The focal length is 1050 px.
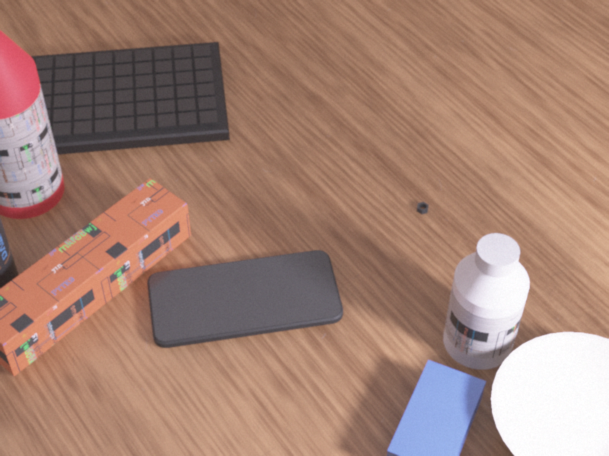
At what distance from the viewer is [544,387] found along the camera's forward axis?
78.7 cm

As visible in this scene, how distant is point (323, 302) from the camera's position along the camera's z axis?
838 mm

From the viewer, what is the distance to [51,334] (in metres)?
0.809

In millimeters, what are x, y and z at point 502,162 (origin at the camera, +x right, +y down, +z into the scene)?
(179, -60, 953)

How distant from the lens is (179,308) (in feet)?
2.735

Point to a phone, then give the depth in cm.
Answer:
[243,299], 84.0 cm

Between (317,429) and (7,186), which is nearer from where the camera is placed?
(317,429)

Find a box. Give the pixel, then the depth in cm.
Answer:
[87, 271], 81.5 cm

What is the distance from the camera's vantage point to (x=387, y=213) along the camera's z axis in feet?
2.991

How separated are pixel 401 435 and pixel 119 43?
0.526 metres

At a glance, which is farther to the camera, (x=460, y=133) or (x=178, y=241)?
(x=460, y=133)

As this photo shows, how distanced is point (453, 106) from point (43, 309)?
435mm

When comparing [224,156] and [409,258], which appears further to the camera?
[224,156]

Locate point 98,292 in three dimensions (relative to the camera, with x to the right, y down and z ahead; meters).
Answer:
(-0.162, 0.051, 0.830)

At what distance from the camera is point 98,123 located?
3.148 feet

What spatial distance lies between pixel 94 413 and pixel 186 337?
0.091 metres

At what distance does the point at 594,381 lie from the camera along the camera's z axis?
2.584 ft

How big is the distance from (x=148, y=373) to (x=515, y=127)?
1.371 feet

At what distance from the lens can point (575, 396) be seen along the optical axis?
0.787 m
